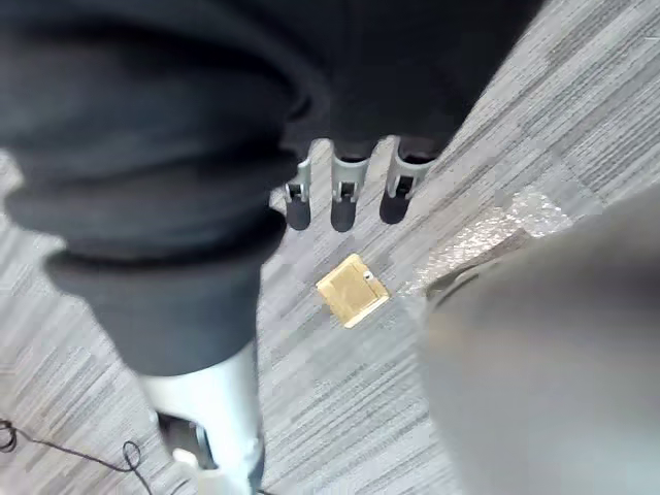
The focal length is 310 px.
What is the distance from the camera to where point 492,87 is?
21.74 inches

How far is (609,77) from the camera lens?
49.4 centimetres

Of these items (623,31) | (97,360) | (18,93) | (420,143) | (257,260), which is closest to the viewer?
(18,93)

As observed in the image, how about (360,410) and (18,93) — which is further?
(360,410)

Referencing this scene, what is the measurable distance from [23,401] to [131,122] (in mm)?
1392

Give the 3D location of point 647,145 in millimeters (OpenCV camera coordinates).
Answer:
(514, -185, 483)

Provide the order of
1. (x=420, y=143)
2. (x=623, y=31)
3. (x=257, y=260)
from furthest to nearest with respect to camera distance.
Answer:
(x=623, y=31) → (x=420, y=143) → (x=257, y=260)

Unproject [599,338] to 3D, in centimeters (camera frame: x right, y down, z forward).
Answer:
(12.7, 3.5, 14.3)

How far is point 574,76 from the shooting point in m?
0.515

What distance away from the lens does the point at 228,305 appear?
0.181 ft

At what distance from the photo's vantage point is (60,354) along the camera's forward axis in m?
0.905

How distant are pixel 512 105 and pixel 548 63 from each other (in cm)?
8.8

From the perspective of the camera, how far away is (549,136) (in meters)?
0.528

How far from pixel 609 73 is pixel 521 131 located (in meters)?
0.151

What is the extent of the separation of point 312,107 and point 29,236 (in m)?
1.285

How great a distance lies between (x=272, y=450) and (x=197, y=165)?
781 millimetres

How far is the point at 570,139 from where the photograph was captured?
0.513 m

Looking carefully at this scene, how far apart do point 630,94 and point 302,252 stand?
61.8 centimetres

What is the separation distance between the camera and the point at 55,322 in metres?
0.913

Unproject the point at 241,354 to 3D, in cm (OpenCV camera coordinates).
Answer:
(-1.6, 1.8, 6.2)

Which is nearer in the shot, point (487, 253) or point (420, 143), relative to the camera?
point (420, 143)

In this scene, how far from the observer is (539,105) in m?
0.534

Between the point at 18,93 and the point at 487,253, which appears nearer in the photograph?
the point at 18,93
